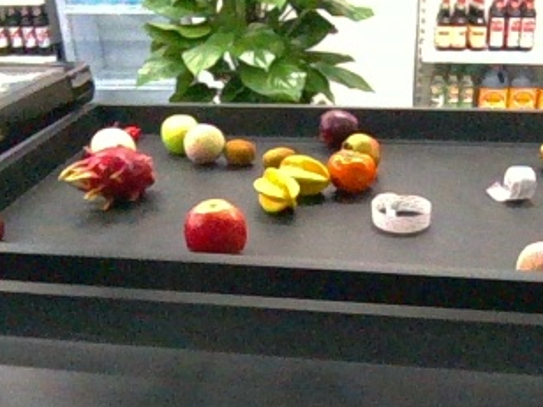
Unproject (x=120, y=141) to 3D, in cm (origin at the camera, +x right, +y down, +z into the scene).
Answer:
(-29.2, -11.6, 141.9)

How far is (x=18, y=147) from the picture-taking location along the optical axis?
1380 mm

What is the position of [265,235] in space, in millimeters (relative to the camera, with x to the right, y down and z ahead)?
(-9, 53, 1144)

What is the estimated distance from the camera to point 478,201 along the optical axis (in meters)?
1.223

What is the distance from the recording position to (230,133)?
165.4 cm

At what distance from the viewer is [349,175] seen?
50.07 inches

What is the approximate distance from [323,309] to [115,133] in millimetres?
785

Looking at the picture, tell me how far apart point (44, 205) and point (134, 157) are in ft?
0.594

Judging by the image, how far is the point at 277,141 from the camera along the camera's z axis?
1.584 metres

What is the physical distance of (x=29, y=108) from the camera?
145.2cm

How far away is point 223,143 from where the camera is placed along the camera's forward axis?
57.31 inches

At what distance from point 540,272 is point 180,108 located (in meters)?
1.002

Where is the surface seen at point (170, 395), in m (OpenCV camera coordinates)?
(-0.113, 0.215, 0.774)

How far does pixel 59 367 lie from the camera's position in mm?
835

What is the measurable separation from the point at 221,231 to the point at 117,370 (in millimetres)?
300

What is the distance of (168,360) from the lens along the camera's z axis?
0.836 m

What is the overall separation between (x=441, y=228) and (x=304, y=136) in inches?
21.90
